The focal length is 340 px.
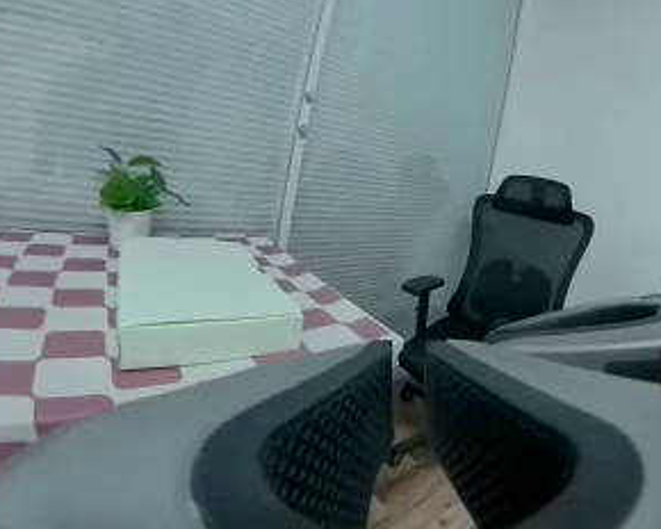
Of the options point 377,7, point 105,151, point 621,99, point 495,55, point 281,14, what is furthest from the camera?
point 495,55

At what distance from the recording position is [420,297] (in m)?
1.265

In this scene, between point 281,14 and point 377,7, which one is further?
point 377,7

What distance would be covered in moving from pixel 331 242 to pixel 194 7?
83.3 centimetres

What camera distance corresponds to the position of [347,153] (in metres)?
1.120

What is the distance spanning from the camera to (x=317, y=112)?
1.011 metres

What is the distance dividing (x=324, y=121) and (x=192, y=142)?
40.5cm

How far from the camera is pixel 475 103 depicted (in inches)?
53.46

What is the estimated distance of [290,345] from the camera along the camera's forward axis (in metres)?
0.538

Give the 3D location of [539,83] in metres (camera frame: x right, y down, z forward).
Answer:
(1.021, -0.880, 1.332)

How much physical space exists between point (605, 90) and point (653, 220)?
658 millimetres

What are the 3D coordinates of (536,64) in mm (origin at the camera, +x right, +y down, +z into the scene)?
(1020, -985, 1321)

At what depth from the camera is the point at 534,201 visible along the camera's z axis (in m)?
1.260

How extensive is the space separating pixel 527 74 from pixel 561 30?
0.302 meters

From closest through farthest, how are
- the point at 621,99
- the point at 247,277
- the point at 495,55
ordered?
the point at 247,277 < the point at 621,99 < the point at 495,55

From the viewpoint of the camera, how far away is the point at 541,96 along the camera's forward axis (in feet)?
4.391

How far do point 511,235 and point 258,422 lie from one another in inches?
58.35

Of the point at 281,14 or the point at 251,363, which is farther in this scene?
the point at 281,14

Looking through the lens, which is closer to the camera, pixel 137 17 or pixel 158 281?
pixel 158 281

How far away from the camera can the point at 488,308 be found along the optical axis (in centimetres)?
134.3

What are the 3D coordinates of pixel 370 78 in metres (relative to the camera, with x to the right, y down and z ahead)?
(0.117, -0.627, 1.052)

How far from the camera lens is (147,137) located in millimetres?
818

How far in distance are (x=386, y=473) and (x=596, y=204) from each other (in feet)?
4.655
